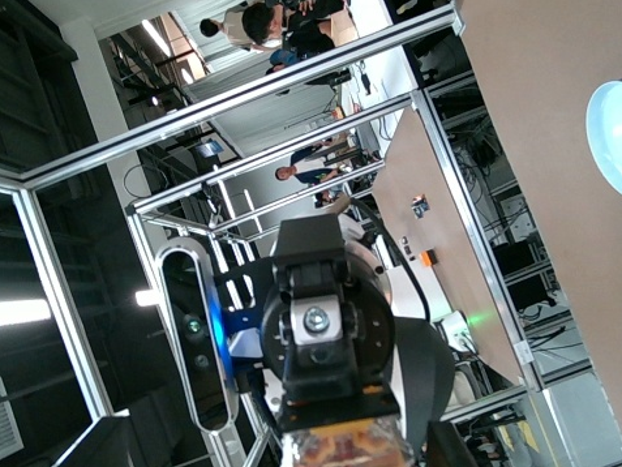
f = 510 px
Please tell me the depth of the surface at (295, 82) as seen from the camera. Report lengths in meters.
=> 1.274 meters.
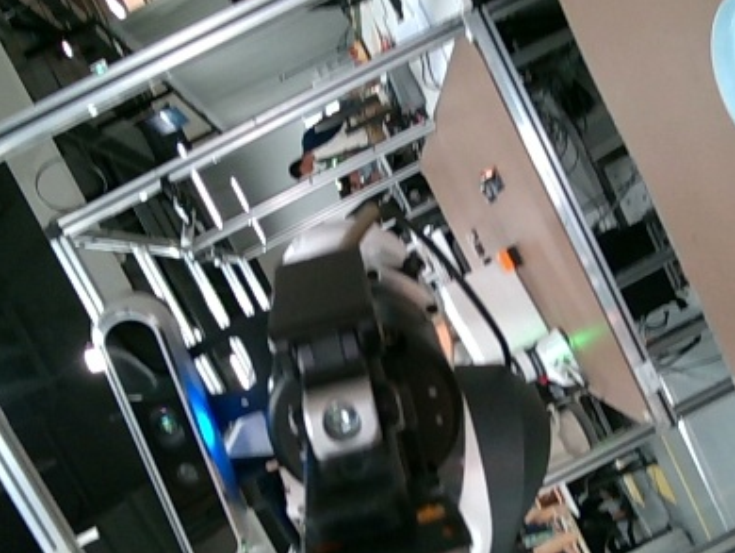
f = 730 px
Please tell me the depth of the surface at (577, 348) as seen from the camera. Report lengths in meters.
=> 2.420 meters.
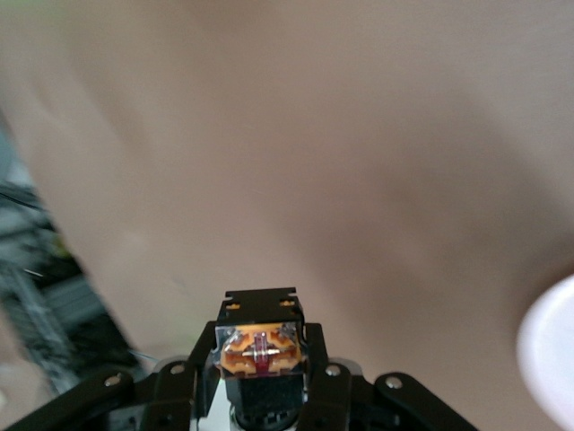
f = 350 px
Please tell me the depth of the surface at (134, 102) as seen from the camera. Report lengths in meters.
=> 0.501 meters.
